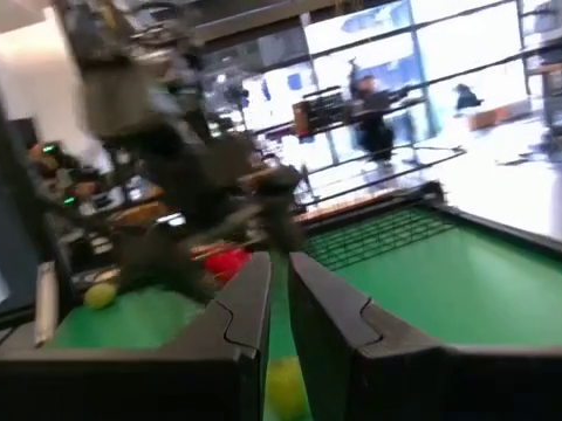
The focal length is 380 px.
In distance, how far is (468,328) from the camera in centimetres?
41.1

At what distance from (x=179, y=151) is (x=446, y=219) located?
0.537m

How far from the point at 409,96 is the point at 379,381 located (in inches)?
173.81

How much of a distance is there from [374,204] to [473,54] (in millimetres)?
4021

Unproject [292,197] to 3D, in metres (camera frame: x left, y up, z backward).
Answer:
(-0.010, 0.013, -0.366)

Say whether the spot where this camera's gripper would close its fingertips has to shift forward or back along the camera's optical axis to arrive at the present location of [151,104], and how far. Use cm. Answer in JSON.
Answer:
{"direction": "forward", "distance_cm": 15.7}

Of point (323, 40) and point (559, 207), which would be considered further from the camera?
point (323, 40)

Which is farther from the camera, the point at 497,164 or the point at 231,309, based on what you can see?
the point at 497,164

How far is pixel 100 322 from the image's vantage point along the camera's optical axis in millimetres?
654

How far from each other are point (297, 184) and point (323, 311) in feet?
0.965

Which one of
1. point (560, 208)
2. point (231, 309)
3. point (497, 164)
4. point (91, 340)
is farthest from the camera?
point (497, 164)

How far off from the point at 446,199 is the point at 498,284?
29.0cm

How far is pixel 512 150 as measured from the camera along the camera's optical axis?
12.781 feet

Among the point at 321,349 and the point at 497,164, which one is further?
the point at 497,164

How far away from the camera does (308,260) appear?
0.328ft

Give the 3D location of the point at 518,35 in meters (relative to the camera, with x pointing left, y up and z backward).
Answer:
(-2.406, 1.785, -4.022)

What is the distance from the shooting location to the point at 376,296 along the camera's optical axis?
0.517 m

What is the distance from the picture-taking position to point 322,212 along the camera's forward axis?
32.46 inches

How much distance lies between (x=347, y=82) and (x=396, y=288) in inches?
150.00

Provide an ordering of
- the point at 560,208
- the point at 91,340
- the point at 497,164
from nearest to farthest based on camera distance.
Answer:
1. the point at 91,340
2. the point at 560,208
3. the point at 497,164

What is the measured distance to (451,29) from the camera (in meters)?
4.030

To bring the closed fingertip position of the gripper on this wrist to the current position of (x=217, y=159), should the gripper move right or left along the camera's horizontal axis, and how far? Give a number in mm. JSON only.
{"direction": "left", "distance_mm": 56}

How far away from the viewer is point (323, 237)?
76.2 centimetres

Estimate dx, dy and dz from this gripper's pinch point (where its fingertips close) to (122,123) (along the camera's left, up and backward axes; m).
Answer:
(0.118, 0.082, -0.157)

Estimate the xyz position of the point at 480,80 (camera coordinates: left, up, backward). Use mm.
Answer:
(-2057, 1352, -4063)

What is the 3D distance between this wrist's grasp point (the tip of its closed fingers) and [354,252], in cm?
57.4

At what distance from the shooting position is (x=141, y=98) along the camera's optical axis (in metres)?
0.268
